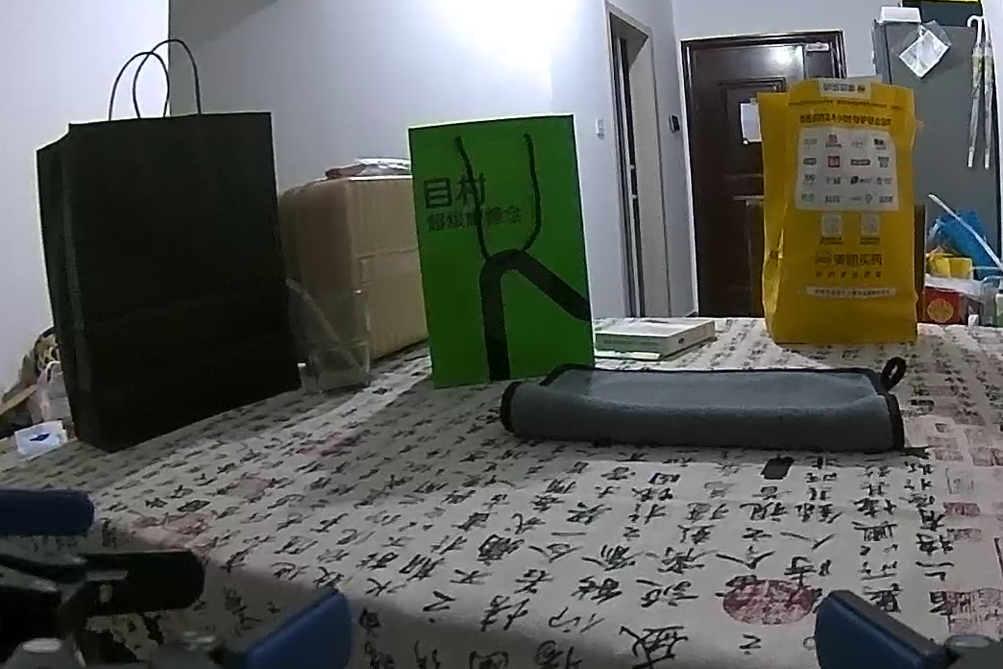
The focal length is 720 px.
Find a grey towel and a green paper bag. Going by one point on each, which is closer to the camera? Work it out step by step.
Grey towel: pixel (805, 408), depth ~ 48.3 cm
Green paper bag: pixel (496, 186), depth ~ 69.1 cm
Depths: 48.3 < 69.1
Answer: grey towel
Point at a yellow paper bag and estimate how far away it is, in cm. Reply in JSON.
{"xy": [837, 278], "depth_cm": 77.7}
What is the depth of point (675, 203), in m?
4.79
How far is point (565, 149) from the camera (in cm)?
69.6
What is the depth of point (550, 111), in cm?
304.1
